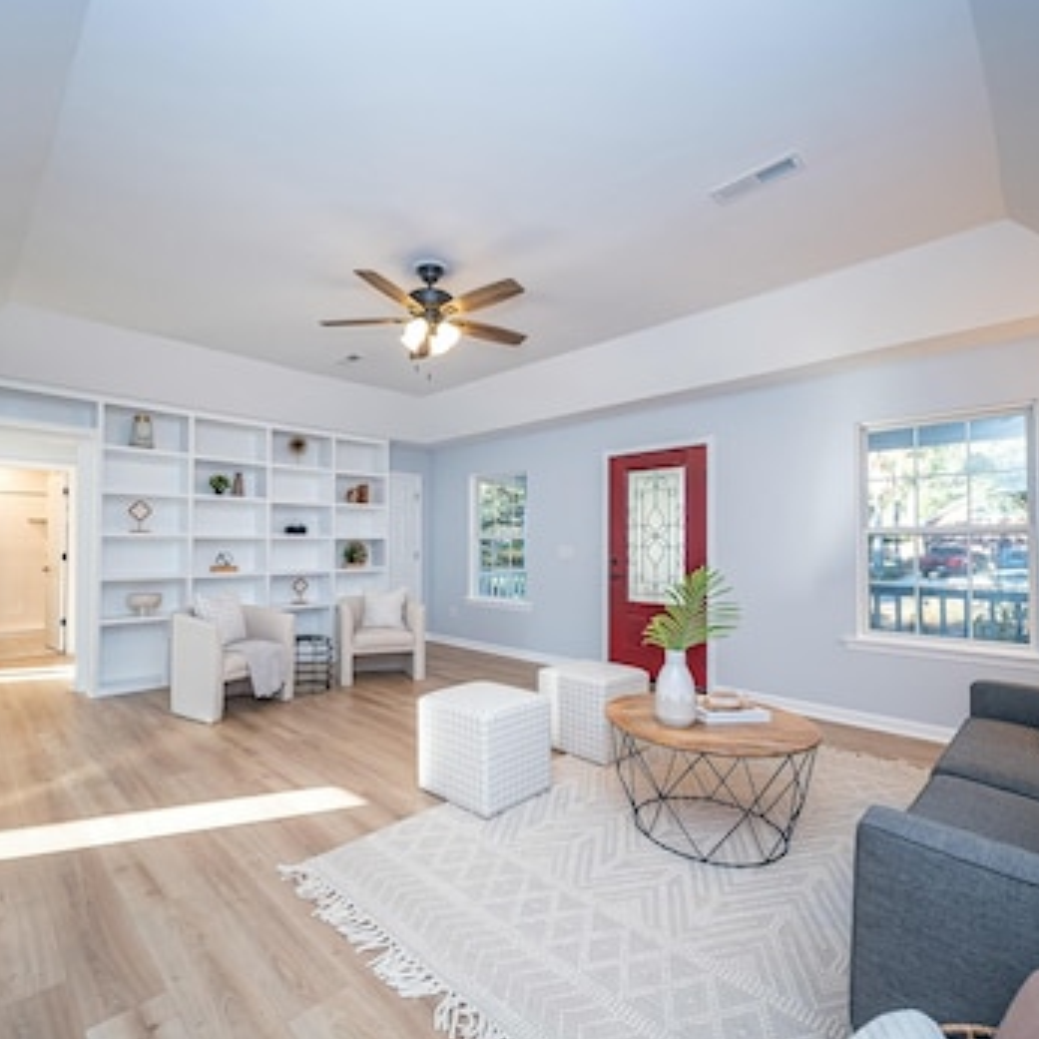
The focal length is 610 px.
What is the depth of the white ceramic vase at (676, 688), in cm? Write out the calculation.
Edges: (676, 649), (676, 728)
Real span ≈ 32.0 cm
Span in the image = 728 − 649 = 79 px
Depth = focal length × real span ÷ span in the image = 610 × 32.0 ÷ 79 = 247.1 cm
